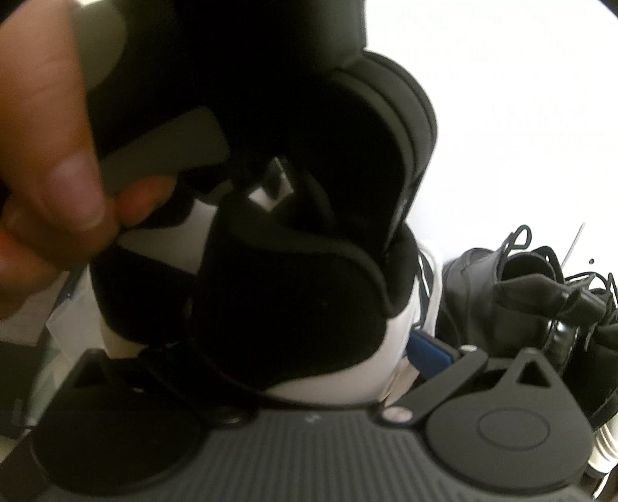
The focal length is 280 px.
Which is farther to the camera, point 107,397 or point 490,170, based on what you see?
point 490,170

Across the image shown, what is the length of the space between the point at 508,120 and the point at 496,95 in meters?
0.037

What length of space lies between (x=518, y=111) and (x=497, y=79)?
0.054 m

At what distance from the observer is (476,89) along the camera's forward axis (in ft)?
0.857

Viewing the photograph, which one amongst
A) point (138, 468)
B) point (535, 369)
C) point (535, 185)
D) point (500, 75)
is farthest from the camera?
point (535, 185)

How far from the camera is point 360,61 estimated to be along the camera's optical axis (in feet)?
0.194

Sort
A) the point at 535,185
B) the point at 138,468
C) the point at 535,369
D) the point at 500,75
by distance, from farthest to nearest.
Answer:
the point at 535,185, the point at 500,75, the point at 535,369, the point at 138,468

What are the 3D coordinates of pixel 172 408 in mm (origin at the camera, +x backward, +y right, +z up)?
(-54, -31, -33)

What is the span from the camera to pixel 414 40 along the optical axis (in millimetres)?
247

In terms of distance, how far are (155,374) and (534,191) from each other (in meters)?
0.457

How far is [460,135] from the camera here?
0.296 m

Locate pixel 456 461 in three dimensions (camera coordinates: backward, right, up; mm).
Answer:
(-37, 26, -36)

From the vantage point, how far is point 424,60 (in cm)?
25.6

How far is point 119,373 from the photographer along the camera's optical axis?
66 mm

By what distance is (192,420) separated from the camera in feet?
0.166

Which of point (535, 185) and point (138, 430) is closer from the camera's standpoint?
point (138, 430)

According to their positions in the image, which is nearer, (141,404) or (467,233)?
(141,404)

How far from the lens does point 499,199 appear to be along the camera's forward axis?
32.5cm

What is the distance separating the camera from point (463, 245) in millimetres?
354

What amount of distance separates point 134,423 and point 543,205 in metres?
0.484

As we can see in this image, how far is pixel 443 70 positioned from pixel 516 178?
175mm

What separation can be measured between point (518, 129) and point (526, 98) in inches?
1.90

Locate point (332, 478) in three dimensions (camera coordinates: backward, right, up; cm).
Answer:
(-3.8, 0.4, -3.6)
